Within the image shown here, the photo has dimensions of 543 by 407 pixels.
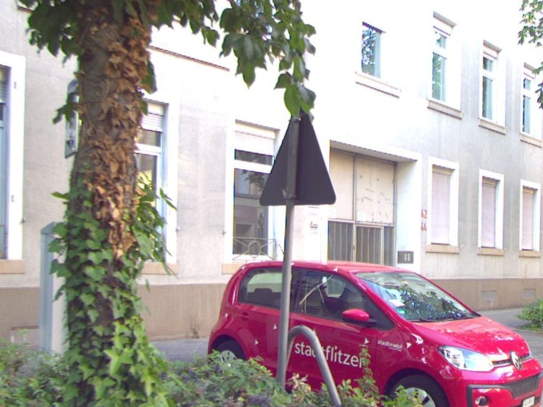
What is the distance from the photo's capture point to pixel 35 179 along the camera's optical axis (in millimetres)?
8694

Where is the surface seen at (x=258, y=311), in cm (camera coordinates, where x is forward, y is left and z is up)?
(641, 13, -109)

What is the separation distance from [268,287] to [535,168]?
49.2ft

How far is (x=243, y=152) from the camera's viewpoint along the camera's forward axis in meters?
13.9

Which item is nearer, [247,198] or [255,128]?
[255,128]

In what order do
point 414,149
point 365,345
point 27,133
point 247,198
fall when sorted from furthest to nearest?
point 414,149 > point 247,198 > point 27,133 > point 365,345

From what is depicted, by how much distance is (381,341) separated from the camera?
17.3 feet

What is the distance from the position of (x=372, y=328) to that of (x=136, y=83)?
320 cm

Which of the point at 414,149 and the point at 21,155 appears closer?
the point at 21,155

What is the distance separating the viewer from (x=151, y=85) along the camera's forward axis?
3.17 meters

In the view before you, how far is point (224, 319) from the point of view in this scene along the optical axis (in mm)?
6773

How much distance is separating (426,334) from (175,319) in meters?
5.74

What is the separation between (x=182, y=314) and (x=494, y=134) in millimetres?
11120

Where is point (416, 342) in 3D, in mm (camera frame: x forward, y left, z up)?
(5015, -1218, -1125)

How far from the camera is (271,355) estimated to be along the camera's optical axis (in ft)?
20.3

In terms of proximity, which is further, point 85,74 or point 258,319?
point 258,319

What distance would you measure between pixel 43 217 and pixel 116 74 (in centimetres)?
621

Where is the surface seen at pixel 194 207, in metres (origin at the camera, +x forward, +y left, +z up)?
(10.37, 1.25, -0.07)

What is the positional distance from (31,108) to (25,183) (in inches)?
38.6

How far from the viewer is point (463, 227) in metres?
15.9

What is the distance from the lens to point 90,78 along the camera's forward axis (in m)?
3.04

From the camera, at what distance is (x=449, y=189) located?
51.8ft

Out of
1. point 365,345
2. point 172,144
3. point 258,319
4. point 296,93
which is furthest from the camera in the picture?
point 172,144
